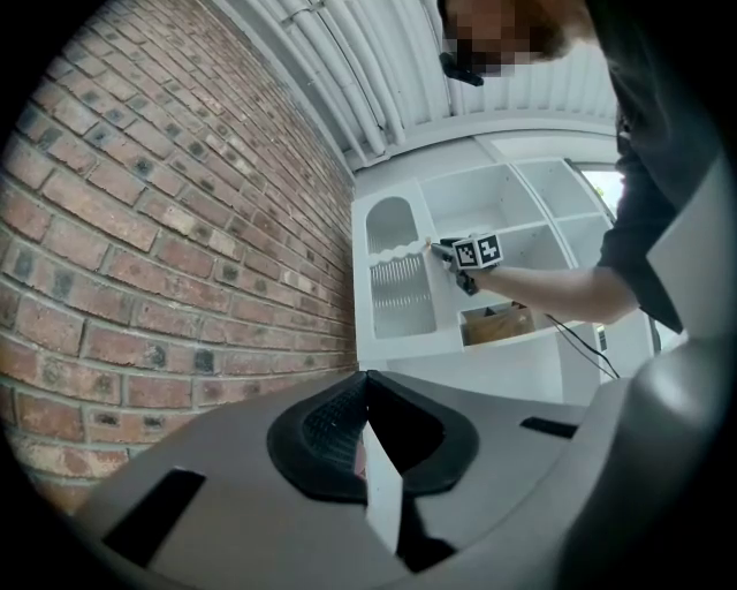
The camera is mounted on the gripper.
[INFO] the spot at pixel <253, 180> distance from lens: 38.4 centimeters
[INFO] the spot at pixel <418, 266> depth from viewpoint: 59.4 centimeters
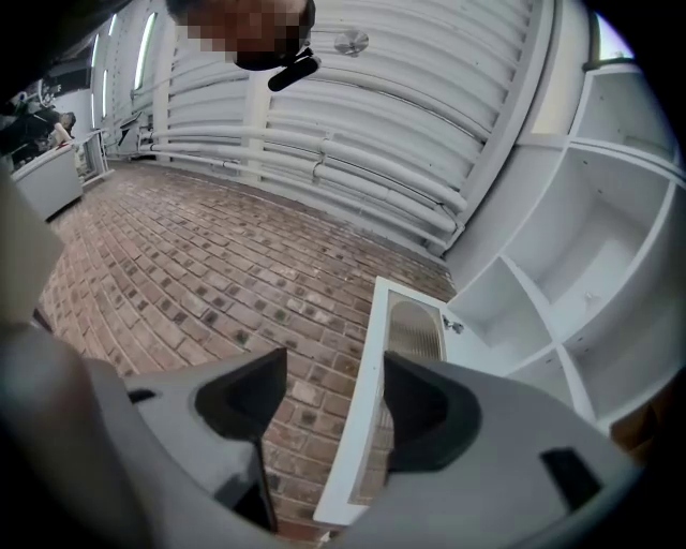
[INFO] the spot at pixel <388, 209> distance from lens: 102.8 centimeters
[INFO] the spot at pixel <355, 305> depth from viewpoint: 61.4 centimeters
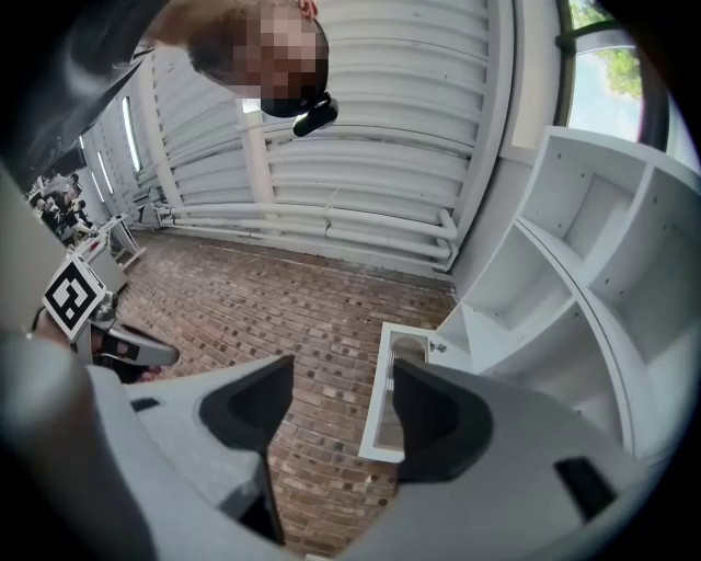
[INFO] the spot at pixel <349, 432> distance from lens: 59.8 centimeters
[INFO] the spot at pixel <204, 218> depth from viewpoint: 153.2 centimeters
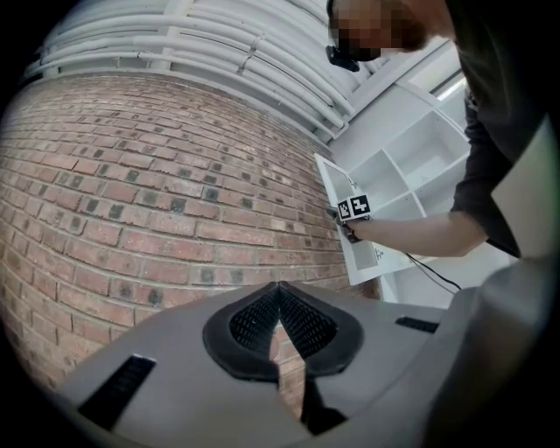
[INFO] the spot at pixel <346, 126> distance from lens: 102.8 centimeters
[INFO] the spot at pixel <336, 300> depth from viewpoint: 7.2 centimeters
